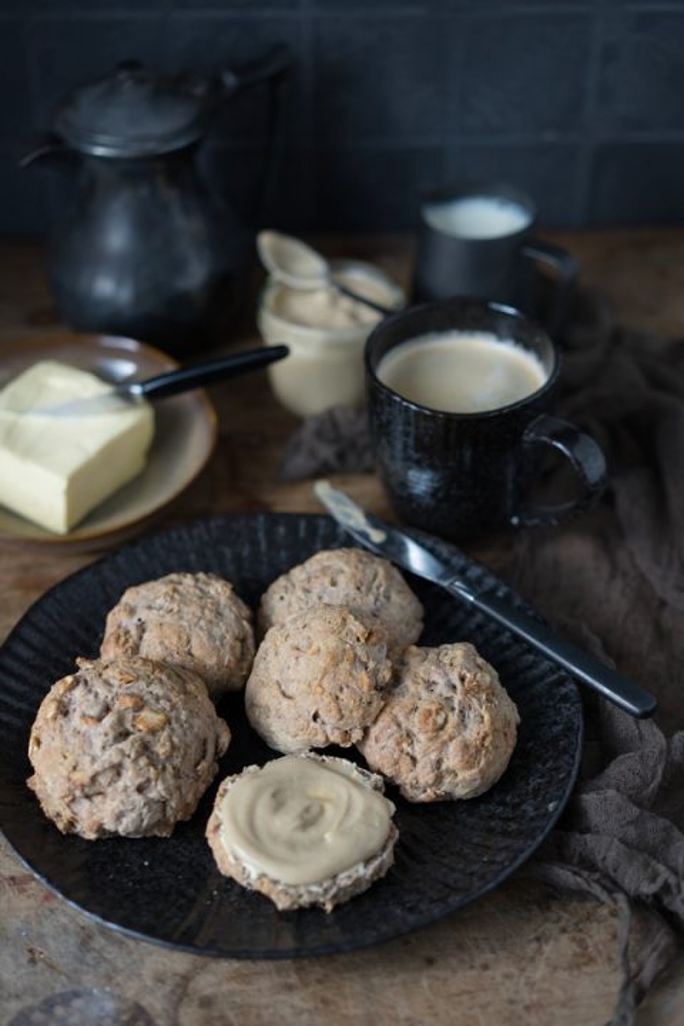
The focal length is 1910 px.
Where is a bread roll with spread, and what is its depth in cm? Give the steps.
Location: (302, 830)
Endpoints: (207, 827), (398, 834)
Span in pixels = √((398 − 207)² + (834 − 827)²) = 191 px
Real span ≈ 7.6 cm
Depth = focal length × real span ÷ span in pixels = 1910 × 7.6 ÷ 191 = 76.0 cm
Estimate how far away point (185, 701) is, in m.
0.79
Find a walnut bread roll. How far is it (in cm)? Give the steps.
Location: (124, 748)
Endpoints: (33, 790), (213, 707)
Span in pixels = √((213 − 33)² + (790 − 707)²) = 198 px
Real span ≈ 8.0 cm
Depth = focal length × real span ÷ span in pixels = 1910 × 8.0 ÷ 198 = 77.2 cm
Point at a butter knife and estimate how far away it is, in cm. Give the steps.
Location: (485, 602)
Endpoints: (314, 488), (653, 713)
Span in pixels = √((653 − 314)² + (713 − 488)²) = 407 px
Real span ≈ 18.4 cm
Depth = focal length × real span ÷ span in pixels = 1910 × 18.4 ÷ 407 = 86.3 cm
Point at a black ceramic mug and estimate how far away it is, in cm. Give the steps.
Location: (473, 443)
Endpoints: (399, 312), (530, 523)
Span in pixels = √((530 − 399)² + (523 − 312)²) = 248 px
Real span ≈ 11.9 cm
Depth = focal length × real span ÷ span in pixels = 1910 × 11.9 ÷ 248 = 91.6 cm
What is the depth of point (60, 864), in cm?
76.7
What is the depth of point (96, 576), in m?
0.89
